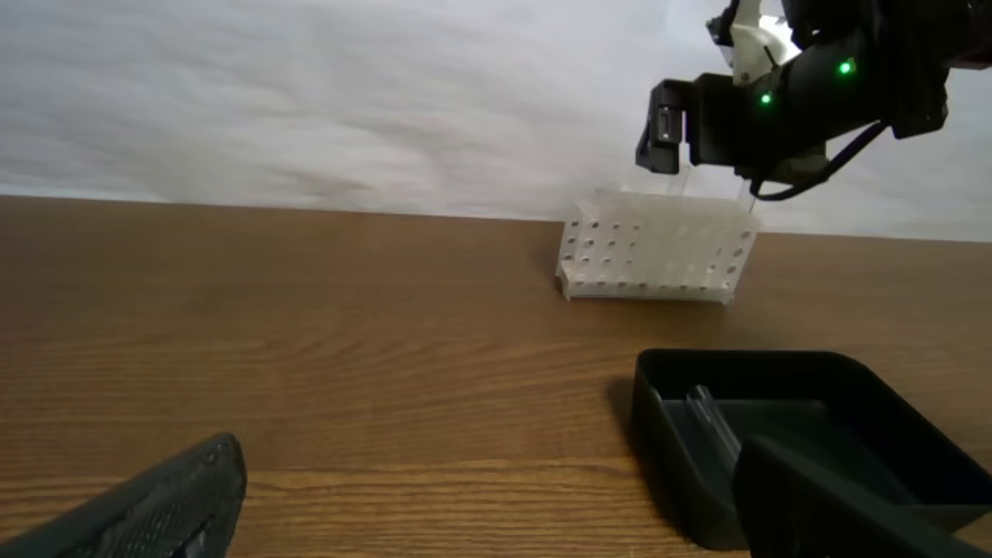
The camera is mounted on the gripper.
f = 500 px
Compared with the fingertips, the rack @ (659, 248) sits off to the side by 6.1 inches to the right.
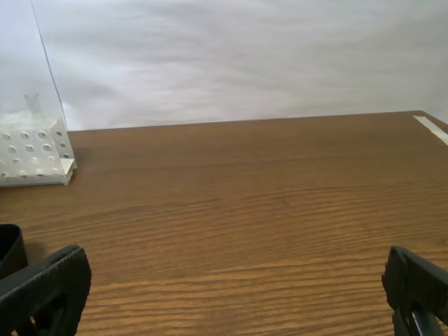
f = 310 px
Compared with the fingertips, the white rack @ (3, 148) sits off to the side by 12.9 inches to the left.
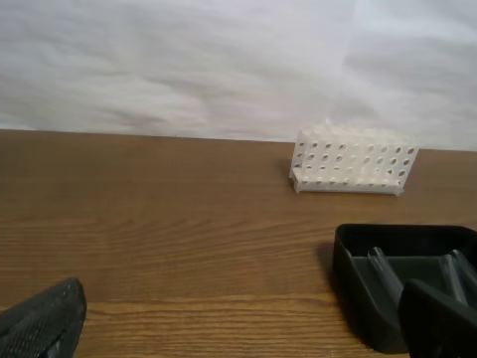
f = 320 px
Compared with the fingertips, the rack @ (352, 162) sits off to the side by 6.2 inches to the right.
